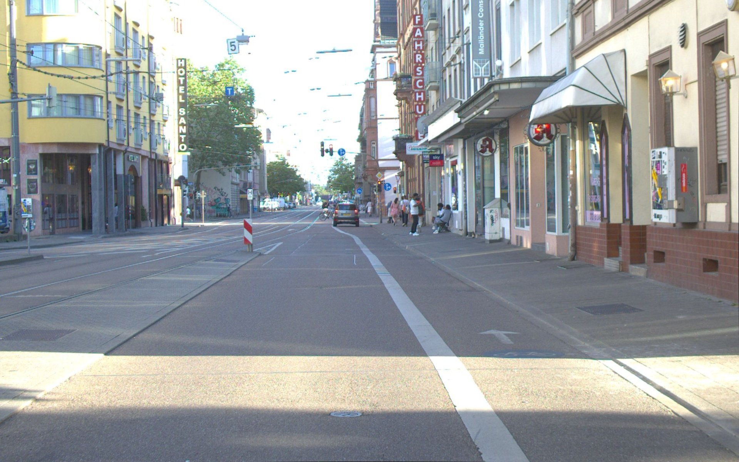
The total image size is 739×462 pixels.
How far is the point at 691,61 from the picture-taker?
18529mm

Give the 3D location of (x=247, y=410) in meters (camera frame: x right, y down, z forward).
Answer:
(-0.86, 1.31, 9.46)

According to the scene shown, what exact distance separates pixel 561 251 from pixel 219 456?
905 inches

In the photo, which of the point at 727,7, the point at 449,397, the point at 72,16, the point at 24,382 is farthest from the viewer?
the point at 72,16

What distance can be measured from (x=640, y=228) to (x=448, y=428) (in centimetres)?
1367

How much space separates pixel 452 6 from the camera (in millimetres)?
59545

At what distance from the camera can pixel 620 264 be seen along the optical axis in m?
23.2

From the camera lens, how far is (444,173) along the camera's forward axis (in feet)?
226

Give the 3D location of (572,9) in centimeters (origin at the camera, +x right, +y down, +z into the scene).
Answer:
(441, -462, 2832)

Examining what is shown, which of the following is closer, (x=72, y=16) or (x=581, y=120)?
(x=581, y=120)

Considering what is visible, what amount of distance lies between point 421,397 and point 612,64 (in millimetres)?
13004

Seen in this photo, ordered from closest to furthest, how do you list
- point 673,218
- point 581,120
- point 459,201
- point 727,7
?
point 727,7 < point 673,218 < point 581,120 < point 459,201

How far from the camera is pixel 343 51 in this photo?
60.2 metres

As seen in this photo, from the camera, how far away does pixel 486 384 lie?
1058cm

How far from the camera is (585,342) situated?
13654 millimetres

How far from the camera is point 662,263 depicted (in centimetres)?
1998

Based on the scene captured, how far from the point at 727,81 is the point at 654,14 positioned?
3.15 meters

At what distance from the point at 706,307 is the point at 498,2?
25.0 m

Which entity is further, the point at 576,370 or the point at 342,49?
the point at 342,49

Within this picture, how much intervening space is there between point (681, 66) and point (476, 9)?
30047mm

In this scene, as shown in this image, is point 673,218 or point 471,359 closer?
point 471,359

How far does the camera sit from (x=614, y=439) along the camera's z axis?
827 centimetres

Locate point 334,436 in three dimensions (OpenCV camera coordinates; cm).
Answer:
(-21, 133, 843)
